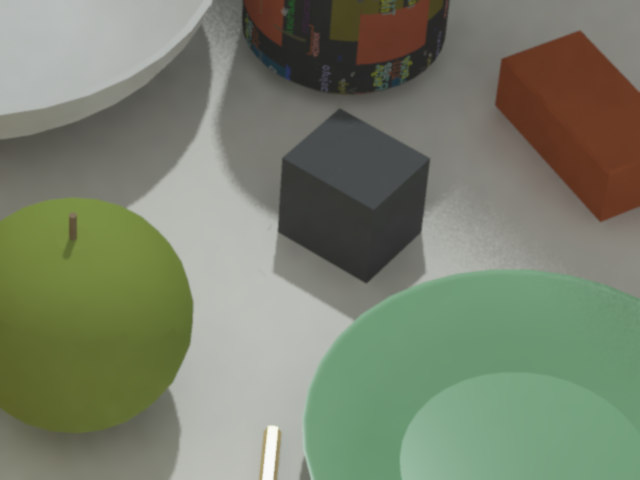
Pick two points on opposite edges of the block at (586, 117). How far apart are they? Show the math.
True span ≈ 4.2 cm
Edges: (543, 157), (628, 80)
Apparent span = sqrt((628 - 543)^2 + (157 - 80)^2) = 115 px
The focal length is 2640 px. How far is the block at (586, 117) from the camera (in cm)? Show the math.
Depth = focal length * true span / apparent span = 2640 * 4.2 / 115 = 96.4 cm
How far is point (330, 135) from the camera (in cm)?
92.3
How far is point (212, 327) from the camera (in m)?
0.906
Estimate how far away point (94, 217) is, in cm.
84.1
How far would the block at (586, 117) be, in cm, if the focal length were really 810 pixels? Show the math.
Depth = focal length * true span / apparent span = 810 * 4.2 / 115 = 29.6 cm
